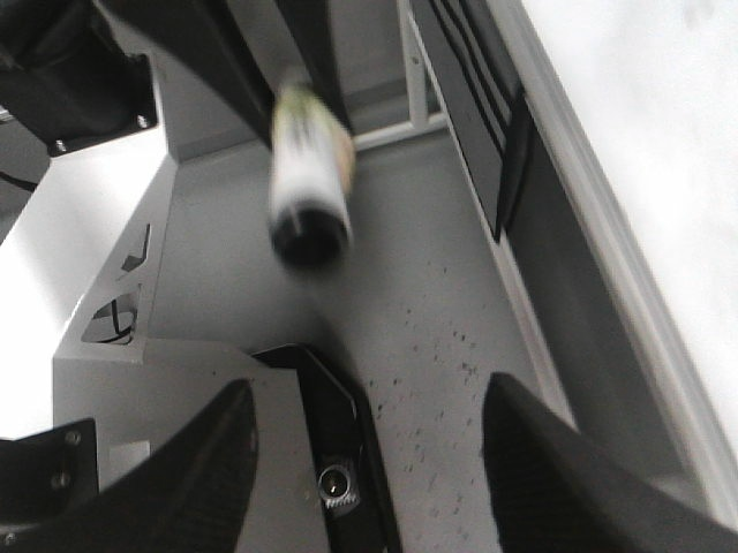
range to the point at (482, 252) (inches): 46
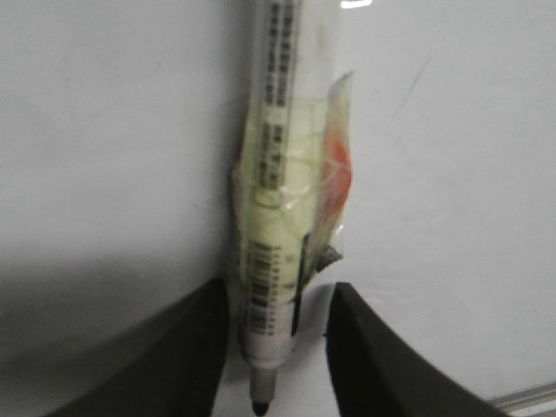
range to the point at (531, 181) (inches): 5
